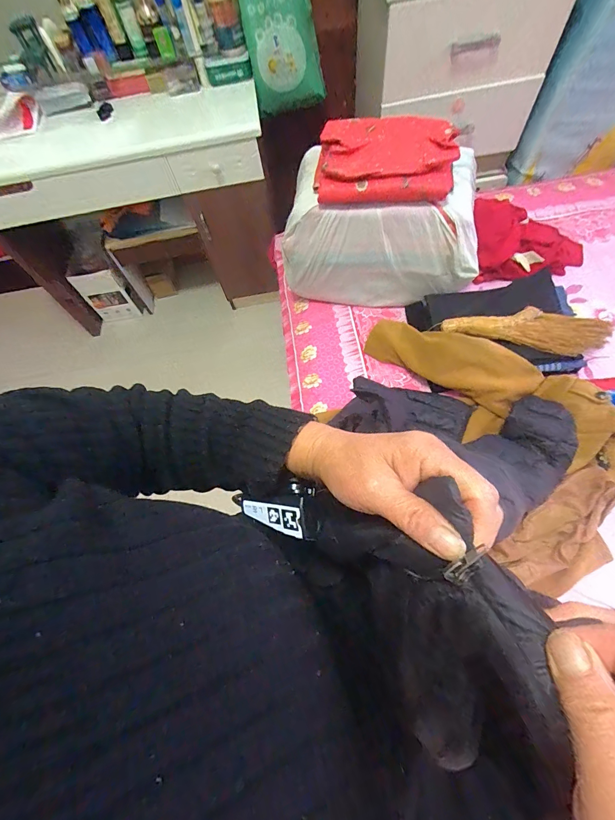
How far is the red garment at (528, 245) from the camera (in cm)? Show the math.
Opposite edges: (477, 247), (582, 247)
True span ≈ 28.2 cm
Apparent span = 582 − 477 = 105 px
Focal length ≈ 350 px
Distance from the camera = focal length × true span ÷ apparent span = 350 × 28.2 ÷ 105 = 94.0 cm
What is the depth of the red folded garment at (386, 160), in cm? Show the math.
Opposite edges: (318, 158), (459, 156)
True span ≈ 31.4 cm
Apparent span = √((459 − 318)² + (158 − 156)²) = 141 px
Distance from the camera = focal length × true span ÷ apparent span = 350 × 31.4 ÷ 141 = 77.9 cm
